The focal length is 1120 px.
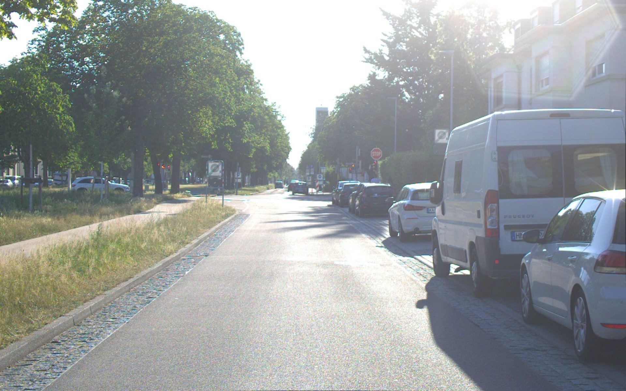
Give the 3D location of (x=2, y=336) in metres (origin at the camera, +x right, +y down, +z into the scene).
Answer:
(-2.70, 1.26, 9.76)

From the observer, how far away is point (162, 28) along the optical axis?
5480 cm

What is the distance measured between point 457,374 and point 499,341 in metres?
2.12

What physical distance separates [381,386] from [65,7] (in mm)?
12291

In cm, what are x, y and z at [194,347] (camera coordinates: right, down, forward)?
(-102, 136, 979)

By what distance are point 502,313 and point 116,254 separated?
24.5 feet

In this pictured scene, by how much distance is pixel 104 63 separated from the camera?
56.5m

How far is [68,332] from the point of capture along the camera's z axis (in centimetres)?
1109

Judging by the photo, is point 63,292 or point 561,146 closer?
point 63,292

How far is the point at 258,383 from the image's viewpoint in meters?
8.11

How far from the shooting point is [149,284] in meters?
16.5

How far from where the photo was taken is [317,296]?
46.5 ft

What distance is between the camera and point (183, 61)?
54.8 meters

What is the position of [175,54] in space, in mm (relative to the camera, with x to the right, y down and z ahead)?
(-6520, -6581, 53950)

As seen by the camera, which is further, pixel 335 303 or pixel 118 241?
pixel 118 241

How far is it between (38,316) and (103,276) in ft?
13.6

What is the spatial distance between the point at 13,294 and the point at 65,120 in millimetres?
24069

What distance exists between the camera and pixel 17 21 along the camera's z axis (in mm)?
20076

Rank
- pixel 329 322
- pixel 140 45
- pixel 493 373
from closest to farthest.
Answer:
pixel 493 373 → pixel 329 322 → pixel 140 45

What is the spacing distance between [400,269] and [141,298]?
643 cm

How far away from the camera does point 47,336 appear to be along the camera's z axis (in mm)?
10305

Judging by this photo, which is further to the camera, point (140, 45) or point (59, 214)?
point (140, 45)

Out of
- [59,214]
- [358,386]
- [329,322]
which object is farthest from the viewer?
[59,214]
